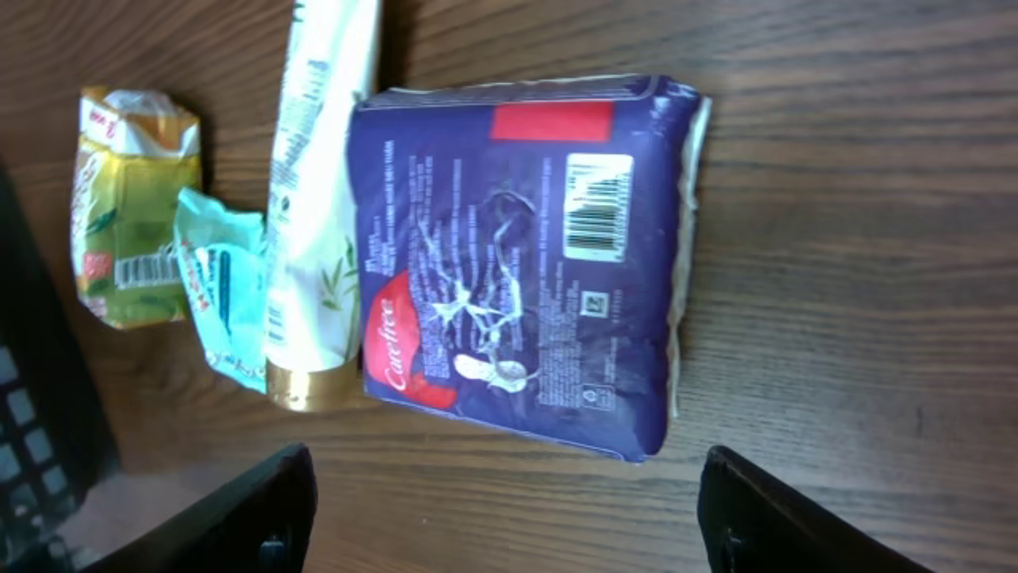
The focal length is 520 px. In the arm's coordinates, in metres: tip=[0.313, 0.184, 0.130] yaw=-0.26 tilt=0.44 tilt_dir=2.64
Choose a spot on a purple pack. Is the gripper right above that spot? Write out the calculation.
Purple pack: pixel (520, 180)
Where the gripper would land: (611, 318)
Offset right in the image ≈ -0.032 m
Offset up in the image ≈ 0.042 m
Image right, in the arm's axes = (cos(yaw), sin(yaw)) = (cos(-0.26), sin(-0.26)) = (0.966, -0.257)
Image up, in the arm's axes = (-sin(yaw), cos(yaw)) = (0.257, 0.966)
Move = offset right · image right + offset up · image up = -0.032 · (0.966, -0.257) + 0.042 · (0.257, 0.966) = (-0.020, 0.049) m
New position = tip + move = (0.313, 0.184) + (-0.020, 0.049) = (0.293, 0.233) m
Distance to move = √((-0.020)² + 0.049²) = 0.053 m
Lined up (within 0.02 m)? 0.053 ≥ 0.02, so no
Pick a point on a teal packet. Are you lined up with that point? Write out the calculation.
Teal packet: pixel (217, 233)
Where the gripper would land: (611, 318)
Offset right in the image ≈ -0.228 m
Offset up in the image ≈ -0.002 m
Image right, in the arm's axes = (cos(yaw), sin(yaw)) = (cos(-0.26), sin(-0.26)) = (0.966, -0.257)
Image up, in the arm's axes = (-sin(yaw), cos(yaw)) = (0.257, 0.966)
Move = offset right · image right + offset up · image up = -0.228 · (0.966, -0.257) + (-0.002) · (0.257, 0.966) = (-0.221, 0.057) m
New position = tip + move = (0.313, 0.184) + (-0.221, 0.057) = (0.092, 0.241) m
Distance to move = √((-0.221)² + 0.057²) = 0.228 m
Lined up (within 0.02 m)? 0.228 ≥ 0.02, so no
